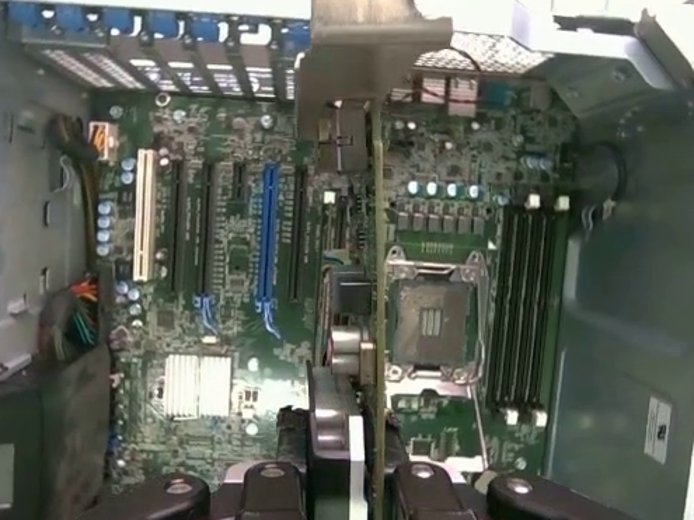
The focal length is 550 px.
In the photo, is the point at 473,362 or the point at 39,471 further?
the point at 473,362

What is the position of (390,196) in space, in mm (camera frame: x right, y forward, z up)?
(29, 376, 43)

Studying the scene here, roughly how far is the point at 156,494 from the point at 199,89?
29.4cm

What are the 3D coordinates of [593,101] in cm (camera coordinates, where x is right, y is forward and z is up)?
(13.4, 30.8, 8.6)

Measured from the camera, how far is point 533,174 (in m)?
0.384

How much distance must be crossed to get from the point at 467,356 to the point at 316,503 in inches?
11.42

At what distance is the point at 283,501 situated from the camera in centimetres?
9.4

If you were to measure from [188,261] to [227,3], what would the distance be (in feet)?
0.634

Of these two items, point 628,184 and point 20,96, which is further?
point 628,184

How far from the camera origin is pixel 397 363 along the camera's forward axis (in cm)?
38.5

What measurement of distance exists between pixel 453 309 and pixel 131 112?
0.254 meters

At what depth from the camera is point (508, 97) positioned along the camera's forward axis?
14.69 inches

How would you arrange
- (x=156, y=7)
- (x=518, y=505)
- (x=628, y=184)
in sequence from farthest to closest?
(x=628, y=184) > (x=156, y=7) > (x=518, y=505)

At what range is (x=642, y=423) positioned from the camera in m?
0.296

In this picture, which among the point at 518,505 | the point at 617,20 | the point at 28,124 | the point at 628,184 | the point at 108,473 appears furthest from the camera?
the point at 108,473

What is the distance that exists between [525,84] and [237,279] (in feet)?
0.739

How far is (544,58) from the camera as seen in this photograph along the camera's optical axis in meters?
0.305

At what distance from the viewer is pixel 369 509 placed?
119 millimetres

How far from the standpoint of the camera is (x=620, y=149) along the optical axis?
1.100ft

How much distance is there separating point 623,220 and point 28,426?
33.5 centimetres

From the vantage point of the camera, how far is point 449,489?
101 millimetres

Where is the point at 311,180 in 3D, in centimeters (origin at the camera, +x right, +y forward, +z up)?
(-2.4, 37.1, 5.4)

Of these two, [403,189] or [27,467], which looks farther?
[403,189]
